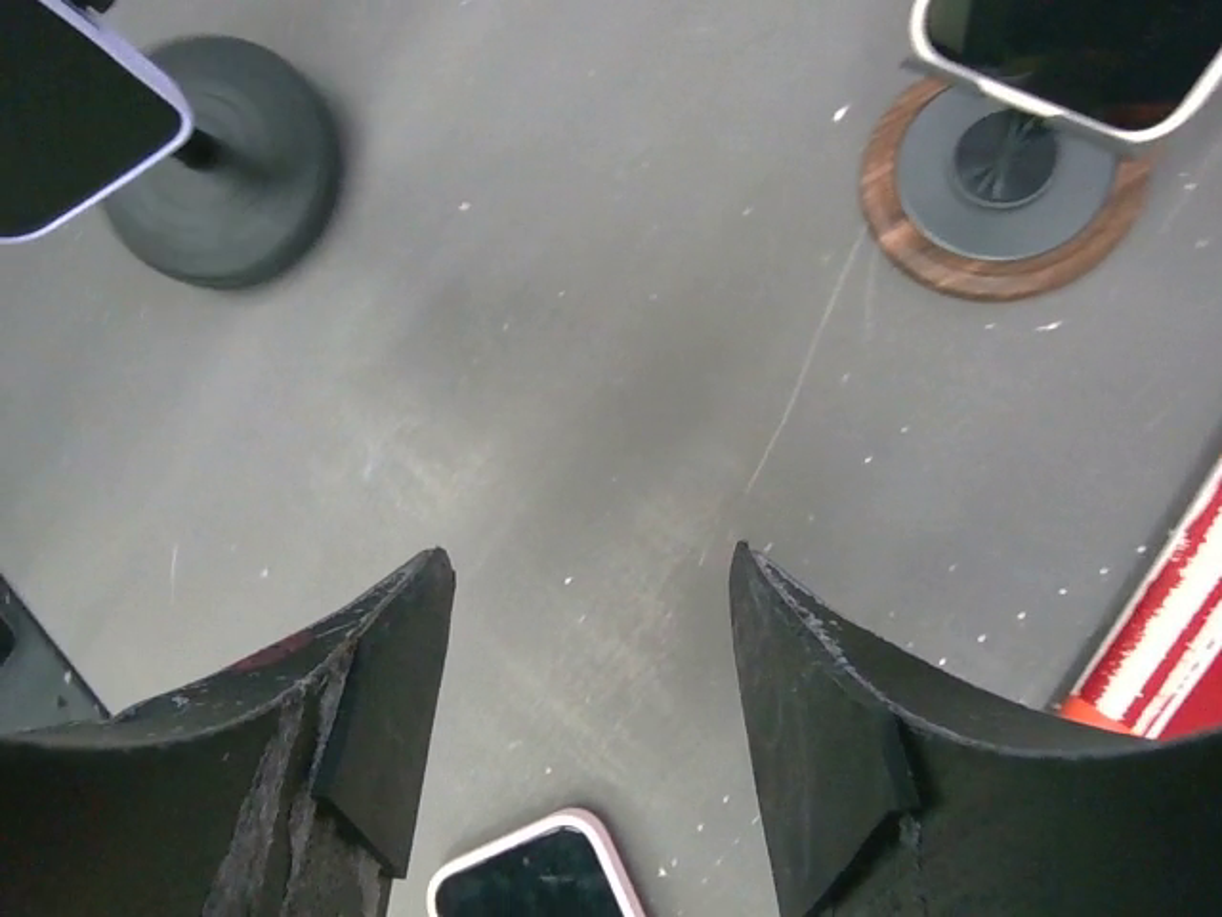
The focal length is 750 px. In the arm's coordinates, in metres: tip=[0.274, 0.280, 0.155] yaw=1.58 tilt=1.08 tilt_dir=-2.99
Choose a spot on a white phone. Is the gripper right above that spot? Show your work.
White phone: pixel (558, 868)
Where the gripper would land: (692, 585)
Offset right in the image ≈ -0.050 m
Offset up in the image ≈ -0.103 m
Image right, in the arm's axes = (cos(yaw), sin(yaw)) = (cos(1.58), sin(1.58)) = (-0.009, 1.000)
Image up, in the arm's axes = (-sin(yaw), cos(yaw)) = (-1.000, -0.009)
Move = offset right × image right + offset up × image up = -0.050 × (-0.009, 1.000) + (-0.103) × (-1.000, -0.009) = (0.103, -0.049) m
Target = tip + move = (0.274, 0.280) + (0.103, -0.049) = (0.377, 0.231) m
Length of the move = √(0.103² + (-0.049)²) = 0.114 m
Lined up (within 0.02 m)? 0.114 ≥ 0.02, so no
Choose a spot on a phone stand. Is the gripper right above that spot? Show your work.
Phone stand: pixel (231, 211)
Where the gripper would land: (692, 585)
Offset right in the image ≈ -0.210 m
Offset up in the image ≈ 0.173 m
Image right, in the arm's axes = (cos(yaw), sin(yaw)) = (cos(1.58), sin(1.58)) = (-0.009, 1.000)
Image up, in the arm's axes = (-sin(yaw), cos(yaw)) = (-1.000, -0.009)
Move = offset right × image right + offset up × image up = -0.210 × (-0.009, 1.000) + 0.173 × (-1.000, -0.009) = (-0.171, -0.212) m
Target = tip + move = (0.274, 0.280) + (-0.171, -0.212) = (0.103, 0.068) m
Length of the move = √((-0.171)² + (-0.212)²) = 0.272 m
Lined up (within 0.02 m)? 0.272 ≥ 0.02, so no
